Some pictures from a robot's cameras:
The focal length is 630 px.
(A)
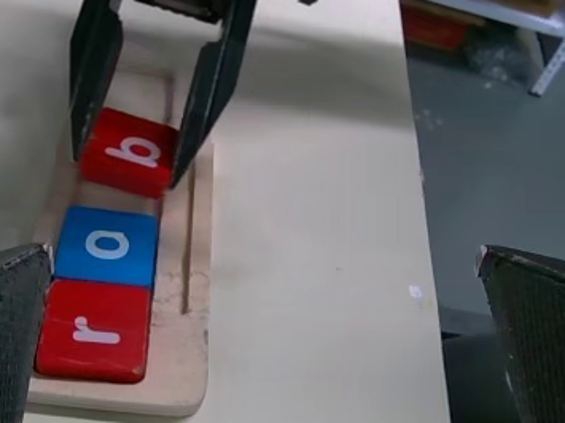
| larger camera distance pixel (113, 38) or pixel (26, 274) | Pixel (113, 38) |
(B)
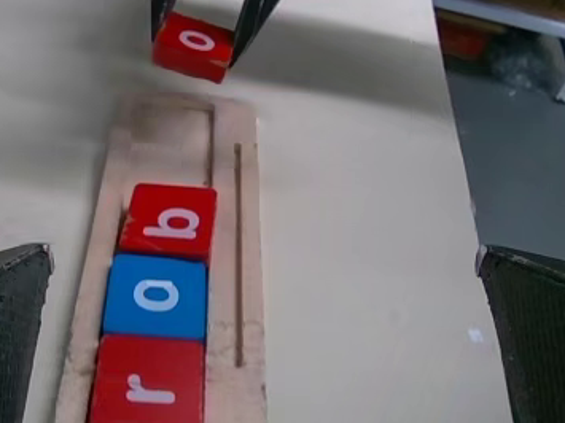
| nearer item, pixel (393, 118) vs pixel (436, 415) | Pixel (436, 415) |
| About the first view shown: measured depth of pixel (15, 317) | 82 millimeters |
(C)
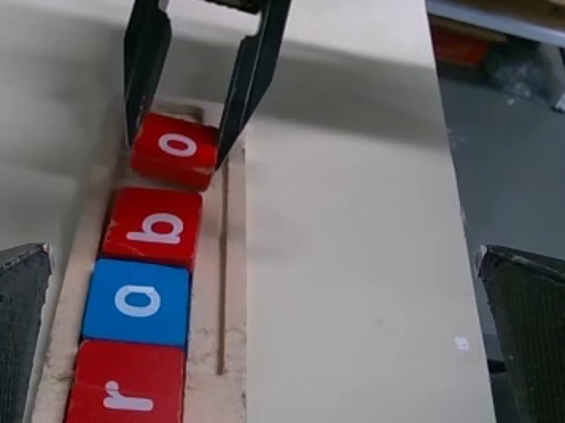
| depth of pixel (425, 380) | 214 millimeters |
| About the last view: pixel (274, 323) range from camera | 213 millimeters |
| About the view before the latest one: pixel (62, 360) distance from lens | 182 millimeters |
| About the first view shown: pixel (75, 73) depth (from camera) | 204 millimeters |
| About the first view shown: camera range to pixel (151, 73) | 281 millimeters |
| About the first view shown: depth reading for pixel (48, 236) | 204 millimeters |
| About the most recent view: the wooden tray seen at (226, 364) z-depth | 192 millimeters |
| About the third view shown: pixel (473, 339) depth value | 232 millimeters |
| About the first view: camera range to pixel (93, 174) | 220 millimeters |
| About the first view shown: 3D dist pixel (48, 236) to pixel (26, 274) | 123 millimeters |
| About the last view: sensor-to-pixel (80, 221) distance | 217 millimeters |
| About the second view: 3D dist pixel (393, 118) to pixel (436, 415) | 155 millimeters |
